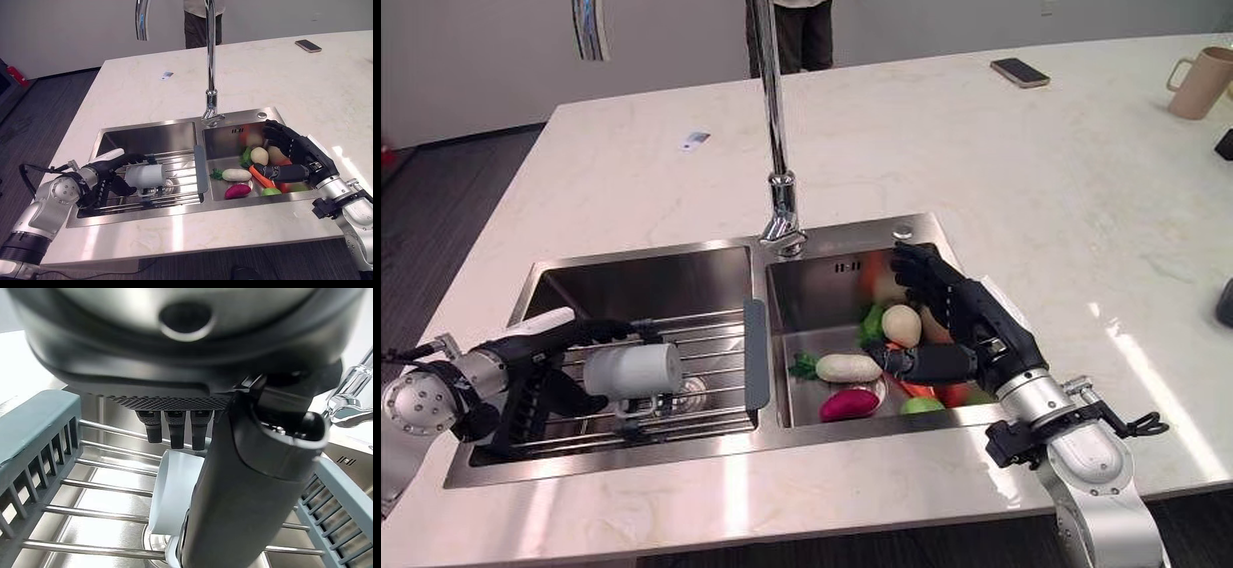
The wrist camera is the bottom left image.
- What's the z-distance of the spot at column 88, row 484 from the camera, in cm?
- Maybe 20.0 cm.
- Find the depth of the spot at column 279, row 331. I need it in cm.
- Estimated at 4.6 cm.
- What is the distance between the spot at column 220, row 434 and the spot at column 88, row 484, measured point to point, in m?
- approx 0.196 m
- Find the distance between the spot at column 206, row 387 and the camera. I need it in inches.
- 2.4 in.
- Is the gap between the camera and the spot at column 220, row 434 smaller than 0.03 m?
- no
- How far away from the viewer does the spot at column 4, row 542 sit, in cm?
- 11.4 cm or so.
